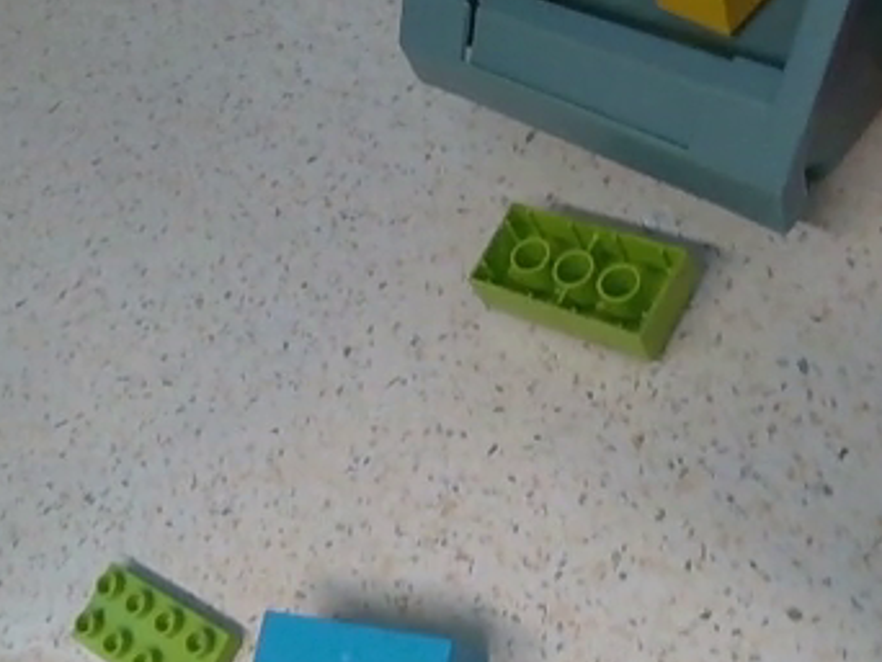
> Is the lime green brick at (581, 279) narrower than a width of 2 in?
yes
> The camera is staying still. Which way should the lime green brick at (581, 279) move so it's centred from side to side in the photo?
left
